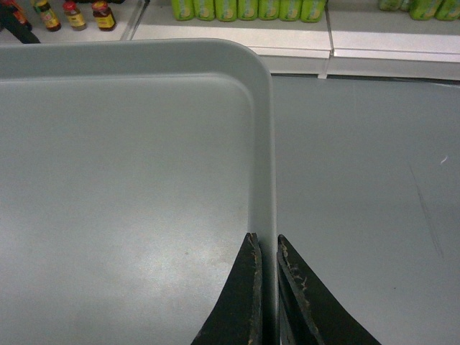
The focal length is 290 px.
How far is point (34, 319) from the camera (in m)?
0.10
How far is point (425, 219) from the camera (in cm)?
95.2
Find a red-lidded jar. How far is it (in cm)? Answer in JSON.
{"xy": [103, 14], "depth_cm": 124.2}
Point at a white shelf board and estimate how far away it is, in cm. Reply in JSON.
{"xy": [126, 12], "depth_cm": 139.8}
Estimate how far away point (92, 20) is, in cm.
135.8
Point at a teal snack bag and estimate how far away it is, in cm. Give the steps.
Pixel: (288, 16)
Endpoints: (279, 10), (300, 10)
Apparent size = 300 - 279 = 21 px
Actual size ≈ 9.2 cm
Depth = focal length × actual size / apparent size = 290 × 9.2 / 21 = 127.0 cm
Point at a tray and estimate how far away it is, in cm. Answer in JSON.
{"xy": [138, 164], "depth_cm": 12.5}
